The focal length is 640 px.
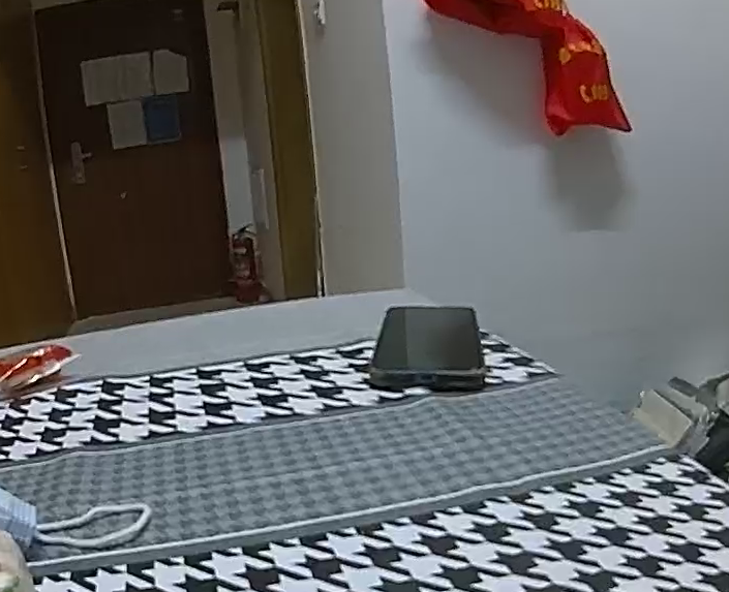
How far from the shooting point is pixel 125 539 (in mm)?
245

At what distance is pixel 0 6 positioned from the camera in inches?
101.24

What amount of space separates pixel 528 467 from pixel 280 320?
0.32 m

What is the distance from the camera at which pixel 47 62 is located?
3.38 meters

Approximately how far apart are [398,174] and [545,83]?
1.470 ft

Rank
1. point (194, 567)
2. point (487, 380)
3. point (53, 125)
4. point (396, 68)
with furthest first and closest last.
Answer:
point (53, 125)
point (396, 68)
point (487, 380)
point (194, 567)

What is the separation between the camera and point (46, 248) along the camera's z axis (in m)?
3.21

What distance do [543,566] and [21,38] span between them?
3.73 meters

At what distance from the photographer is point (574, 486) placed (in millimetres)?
282

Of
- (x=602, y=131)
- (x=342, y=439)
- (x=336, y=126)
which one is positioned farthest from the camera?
(x=336, y=126)

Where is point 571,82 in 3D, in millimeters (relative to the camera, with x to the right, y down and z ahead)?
(493, -519, 1388)

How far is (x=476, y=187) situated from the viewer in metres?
1.47

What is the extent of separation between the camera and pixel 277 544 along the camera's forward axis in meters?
0.24

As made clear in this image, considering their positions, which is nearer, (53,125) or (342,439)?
(342,439)

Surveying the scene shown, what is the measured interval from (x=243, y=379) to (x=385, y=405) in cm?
11.2

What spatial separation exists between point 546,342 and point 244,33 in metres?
2.48

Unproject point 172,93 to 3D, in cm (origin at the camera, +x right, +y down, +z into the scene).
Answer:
(-111.6, -128.8, 364.8)

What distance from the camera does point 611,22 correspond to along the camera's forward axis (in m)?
1.48

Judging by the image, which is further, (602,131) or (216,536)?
(602,131)

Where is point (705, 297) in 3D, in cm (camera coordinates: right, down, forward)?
(104.2, -4.9, 174.1)

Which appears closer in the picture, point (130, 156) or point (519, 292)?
point (519, 292)

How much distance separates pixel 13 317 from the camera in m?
2.42

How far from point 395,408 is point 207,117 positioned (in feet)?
12.12
